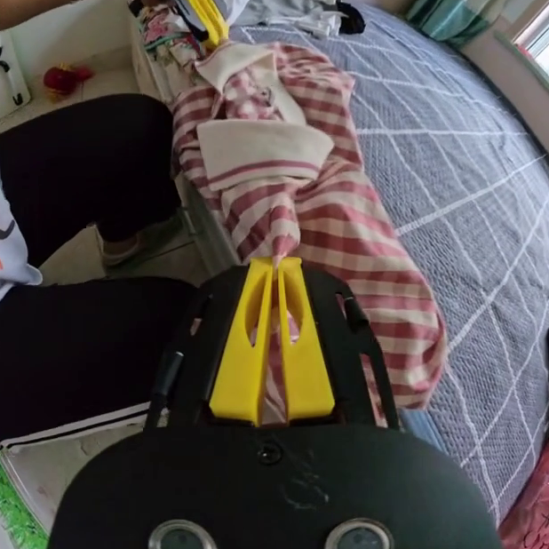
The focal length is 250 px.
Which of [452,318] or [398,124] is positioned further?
[398,124]

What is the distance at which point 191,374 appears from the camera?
6.9 cm

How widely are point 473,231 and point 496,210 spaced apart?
0.16 m

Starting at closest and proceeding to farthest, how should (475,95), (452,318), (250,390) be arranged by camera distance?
(250,390) → (452,318) → (475,95)

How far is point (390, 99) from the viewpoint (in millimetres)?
413

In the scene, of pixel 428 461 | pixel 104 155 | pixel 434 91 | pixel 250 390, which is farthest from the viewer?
pixel 434 91

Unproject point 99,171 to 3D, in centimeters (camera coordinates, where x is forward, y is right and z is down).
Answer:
(23.5, -20.5, -11.5)

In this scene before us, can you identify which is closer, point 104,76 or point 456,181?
point 456,181

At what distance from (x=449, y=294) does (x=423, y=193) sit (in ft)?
0.55

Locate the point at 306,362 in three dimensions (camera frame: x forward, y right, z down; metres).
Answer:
(0.072, 0.009, 0.026)

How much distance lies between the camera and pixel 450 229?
1.090 feet

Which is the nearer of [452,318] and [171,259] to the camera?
[452,318]

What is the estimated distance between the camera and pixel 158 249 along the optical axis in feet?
2.15

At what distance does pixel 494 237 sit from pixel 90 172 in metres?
0.67

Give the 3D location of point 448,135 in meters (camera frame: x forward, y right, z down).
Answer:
(0.446, 0.413, -0.328)

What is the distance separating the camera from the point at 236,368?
0.235ft

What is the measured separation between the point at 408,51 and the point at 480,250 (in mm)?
838

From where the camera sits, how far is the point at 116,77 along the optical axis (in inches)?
31.04

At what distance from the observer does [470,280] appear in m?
0.31

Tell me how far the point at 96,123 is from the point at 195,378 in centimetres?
30.2

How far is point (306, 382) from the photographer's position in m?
0.07

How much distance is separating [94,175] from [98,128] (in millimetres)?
54

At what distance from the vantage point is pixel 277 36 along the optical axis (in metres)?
0.37
